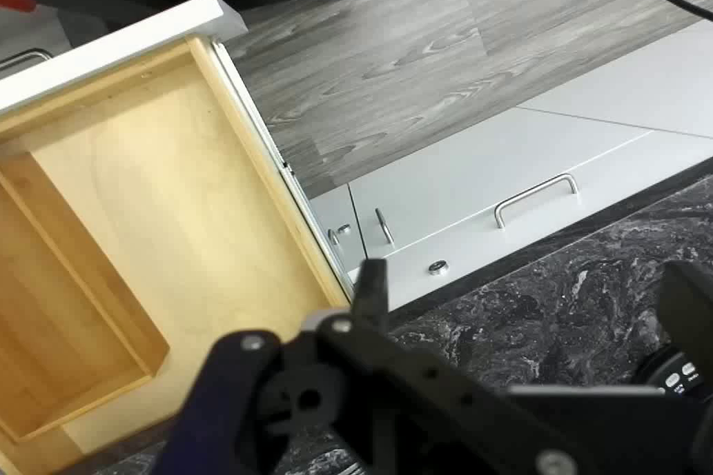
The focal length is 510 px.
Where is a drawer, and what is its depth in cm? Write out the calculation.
Pixel: (442, 184)
Edges: (360, 222), (585, 119)
Apparent span = √((585 − 360)² + (222 − 119)²) = 247 px
Actual span ≈ 44.7 cm
Distance from the camera = focal length × actual span ÷ apparent span = 510 × 44.7 ÷ 247 = 92.3 cm
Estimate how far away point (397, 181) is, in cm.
106.4
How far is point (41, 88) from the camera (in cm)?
41.6
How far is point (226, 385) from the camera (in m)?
0.094
